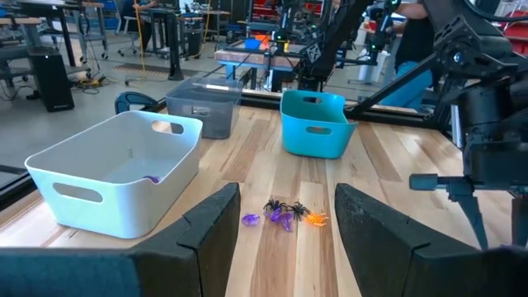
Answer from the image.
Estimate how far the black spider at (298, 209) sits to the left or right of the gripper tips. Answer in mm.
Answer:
The TCP must translate sideways to align with the black spider at (298, 209), by 34 mm to the right.
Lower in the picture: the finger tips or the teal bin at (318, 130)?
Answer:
In the picture, the finger tips appear lower than the teal bin at (318, 130).
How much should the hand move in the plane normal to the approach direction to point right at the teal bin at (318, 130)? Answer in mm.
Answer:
In the gripper's frame, pointing the fingers straight at the teal bin at (318, 130) calls for a shift of 86 mm to the right and 80 mm down.
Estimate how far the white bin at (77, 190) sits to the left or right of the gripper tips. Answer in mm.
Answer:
The TCP must translate sideways to align with the white bin at (77, 190), by 214 mm to the left.
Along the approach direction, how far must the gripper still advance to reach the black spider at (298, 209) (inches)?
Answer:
The along-axis distance from the fingertips to the black spider at (298, 209) works out to 8.9 in.
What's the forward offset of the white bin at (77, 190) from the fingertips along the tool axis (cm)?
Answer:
Along the tool axis, the white bin at (77, 190) sits beyond the tool tip by 15.6 cm.
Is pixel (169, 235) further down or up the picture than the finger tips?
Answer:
Pixel (169, 235) is further down in the picture.
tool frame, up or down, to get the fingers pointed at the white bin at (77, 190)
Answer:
In the gripper frame, pointing straight at the white bin at (77, 190) requires the gripper to move down.
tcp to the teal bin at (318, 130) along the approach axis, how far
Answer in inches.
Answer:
The fingertips would draw even with the teal bin at (318, 130) after a forward move of 15.3 in.
